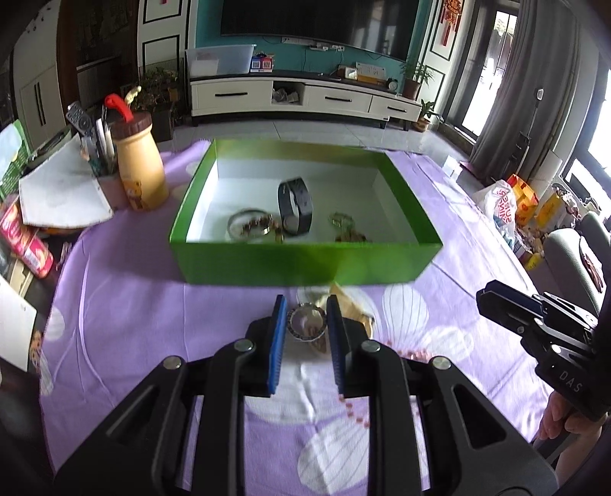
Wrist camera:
The surface at column 166, row 107 has a depth from the camera of 1224 millimetres.
The surface at column 489, row 159 lies at roughly 1658 millimetres from the camera.
Along the camera's viewing axis, the surface at column 328, row 322 is 107 millimetres out.
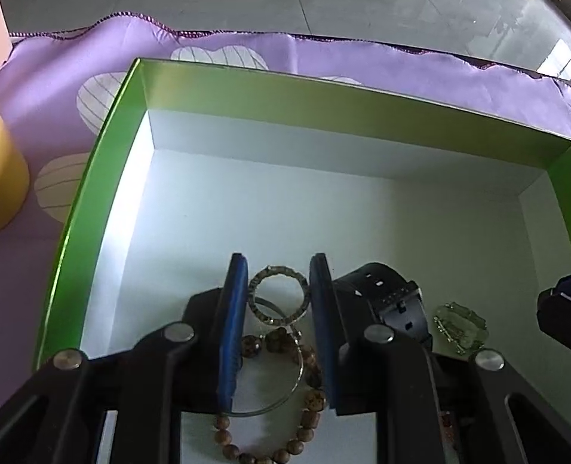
The surface at column 136, row 377 has a depth from the camera of 69 millimetres.
The surface at column 264, row 189 lies at roughly 215 millimetres from the camera.
Along the camera's viewing axis, the surface at column 517, row 47 is 1271 millimetres out.
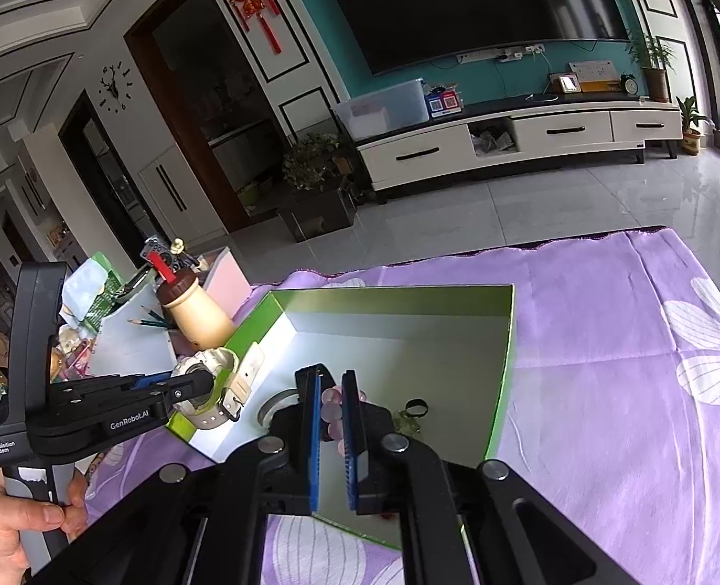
The surface at column 438, row 433 has a depth from the camera of 242 millimetres.
The surface at column 566, row 279 lies at roughly 315 millimetres from the camera.
Along the camera's viewing axis, the surface at column 455, row 167 is 1586 millimetres out.
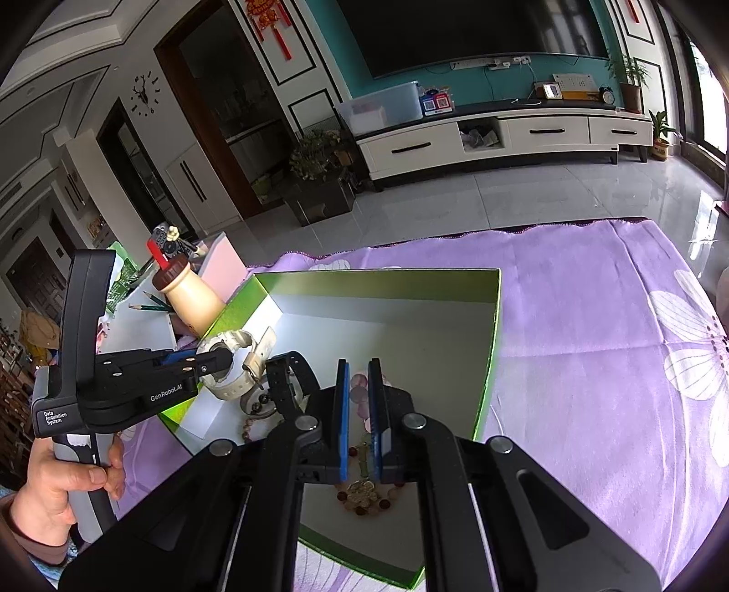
The surface at column 362, row 119 has a depth from the camera of 1411 millimetres.
The surface at column 402, row 521 lies at roughly 145 millimetres from the camera.
Along the camera's viewing axis, the surface at column 445, row 101 is 1292 millimetres out.
